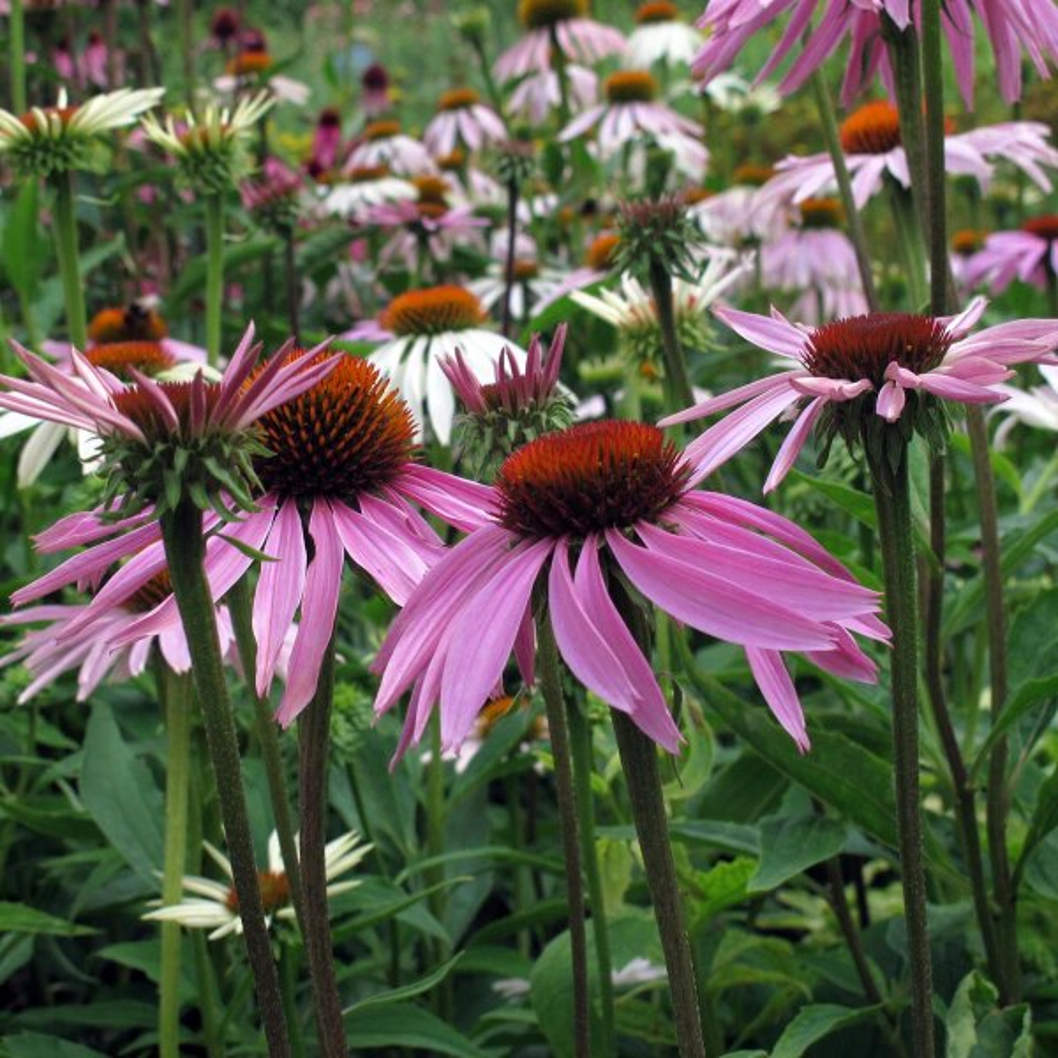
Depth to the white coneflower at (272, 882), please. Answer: 57.4 cm
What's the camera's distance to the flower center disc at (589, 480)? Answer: 42.2 cm
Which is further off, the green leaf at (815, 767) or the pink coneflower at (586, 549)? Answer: The green leaf
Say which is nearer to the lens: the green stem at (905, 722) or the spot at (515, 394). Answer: The green stem at (905, 722)
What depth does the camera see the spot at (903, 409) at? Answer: 43.6 cm
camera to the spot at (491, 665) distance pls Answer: 40.1 cm
